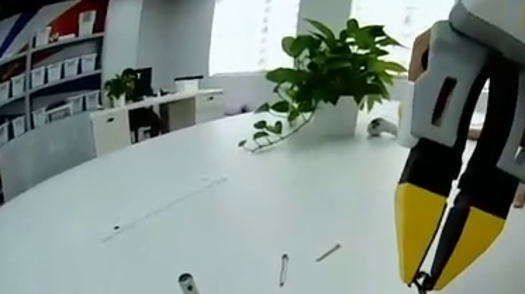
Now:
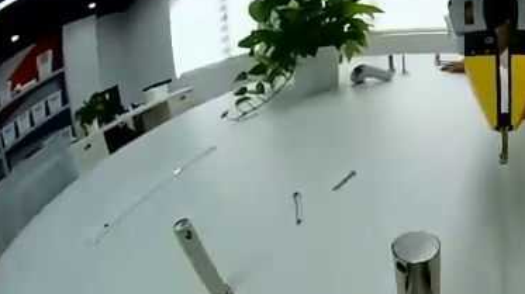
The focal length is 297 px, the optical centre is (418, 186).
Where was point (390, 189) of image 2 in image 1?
[366, 269]
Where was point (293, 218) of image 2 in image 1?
[277, 280]
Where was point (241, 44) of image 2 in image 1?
[269, 75]
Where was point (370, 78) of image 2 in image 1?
[386, 132]
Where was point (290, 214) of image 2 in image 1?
[276, 274]
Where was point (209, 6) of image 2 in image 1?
[252, 14]
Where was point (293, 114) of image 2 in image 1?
[306, 157]
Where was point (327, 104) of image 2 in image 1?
[337, 156]
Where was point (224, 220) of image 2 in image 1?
[221, 262]
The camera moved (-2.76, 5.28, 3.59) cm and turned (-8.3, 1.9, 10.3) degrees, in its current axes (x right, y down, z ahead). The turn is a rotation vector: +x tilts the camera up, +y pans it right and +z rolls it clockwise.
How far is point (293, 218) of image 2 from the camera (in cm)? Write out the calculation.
Same point in image 1: (277, 280)
Lens distortion: too large to triangulate
Depth by eye ≈ 24.6 cm
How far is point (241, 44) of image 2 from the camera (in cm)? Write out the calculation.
Same point in image 1: (269, 75)
Lens distortion: too large to triangulate
Depth by eye ≈ 62.8 cm
